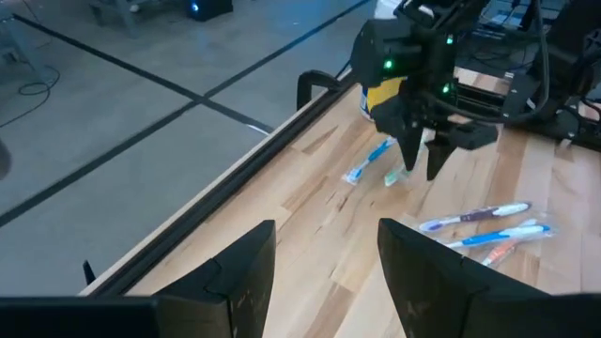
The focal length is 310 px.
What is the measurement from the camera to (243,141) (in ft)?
6.205

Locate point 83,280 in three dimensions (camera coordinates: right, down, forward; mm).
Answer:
(-924, 456, 1267)

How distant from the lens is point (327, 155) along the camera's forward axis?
1.725ft

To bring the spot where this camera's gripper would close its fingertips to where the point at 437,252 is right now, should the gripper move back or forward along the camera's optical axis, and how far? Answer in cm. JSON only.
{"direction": "back", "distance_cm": 3.2}

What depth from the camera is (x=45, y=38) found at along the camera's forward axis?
3.014 m

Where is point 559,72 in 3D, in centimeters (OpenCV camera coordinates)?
(42.1, -16.3, 49.3)

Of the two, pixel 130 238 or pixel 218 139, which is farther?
pixel 218 139

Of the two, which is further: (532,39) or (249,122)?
(532,39)

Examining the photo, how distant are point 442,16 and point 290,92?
2011 millimetres

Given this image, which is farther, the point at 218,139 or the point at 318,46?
the point at 318,46

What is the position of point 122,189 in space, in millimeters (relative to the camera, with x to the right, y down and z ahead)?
(-968, 92, 1626)

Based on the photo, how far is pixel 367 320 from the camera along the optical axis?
0.335 metres

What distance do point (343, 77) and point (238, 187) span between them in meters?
0.364

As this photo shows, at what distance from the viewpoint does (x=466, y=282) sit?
6.2 cm

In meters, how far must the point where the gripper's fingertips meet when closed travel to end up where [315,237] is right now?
0.309

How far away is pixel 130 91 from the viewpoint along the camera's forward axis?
232.4 cm

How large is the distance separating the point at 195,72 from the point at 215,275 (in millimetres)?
2729

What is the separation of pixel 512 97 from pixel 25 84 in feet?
10.657

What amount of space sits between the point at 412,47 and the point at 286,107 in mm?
1840

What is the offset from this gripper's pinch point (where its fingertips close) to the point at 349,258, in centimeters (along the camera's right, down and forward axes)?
(5.0, 9.2, 27.8)

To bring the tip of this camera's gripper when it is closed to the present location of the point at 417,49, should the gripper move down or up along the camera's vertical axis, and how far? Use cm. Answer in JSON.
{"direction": "up", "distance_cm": 16.4}

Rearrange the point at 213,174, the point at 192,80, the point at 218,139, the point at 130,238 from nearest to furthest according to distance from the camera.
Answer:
the point at 130,238 < the point at 213,174 < the point at 218,139 < the point at 192,80

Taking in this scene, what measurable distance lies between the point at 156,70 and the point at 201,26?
96.3cm

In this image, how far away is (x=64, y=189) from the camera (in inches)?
64.26

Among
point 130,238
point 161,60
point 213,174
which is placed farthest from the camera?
point 161,60

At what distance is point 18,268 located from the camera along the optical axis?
1.307 metres

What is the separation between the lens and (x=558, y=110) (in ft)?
1.805
